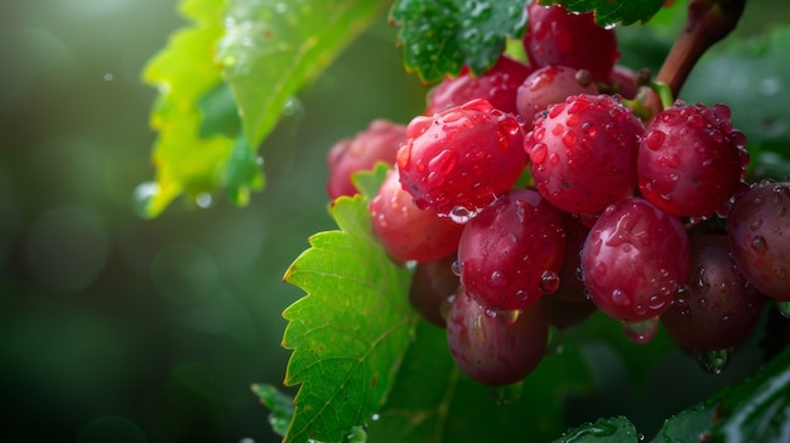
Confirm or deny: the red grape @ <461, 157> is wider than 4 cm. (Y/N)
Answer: N
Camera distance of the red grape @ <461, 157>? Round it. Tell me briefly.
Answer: 22 cm.
